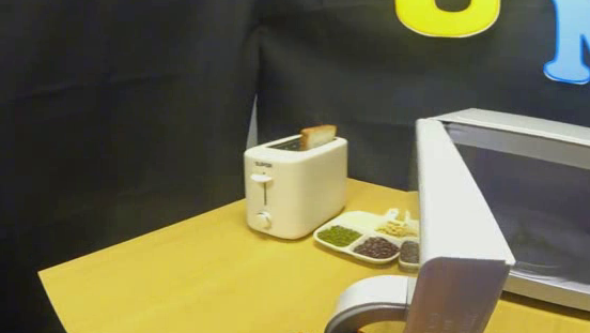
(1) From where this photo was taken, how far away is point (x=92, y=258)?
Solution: Approximately 560 mm.
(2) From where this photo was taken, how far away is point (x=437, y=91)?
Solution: Approximately 818 mm.
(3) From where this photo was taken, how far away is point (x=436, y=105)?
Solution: Approximately 827 mm.
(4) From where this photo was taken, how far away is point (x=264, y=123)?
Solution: Approximately 1232 mm.
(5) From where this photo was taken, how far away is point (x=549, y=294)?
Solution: Approximately 340 mm.
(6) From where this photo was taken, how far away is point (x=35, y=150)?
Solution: Approximately 716 mm.
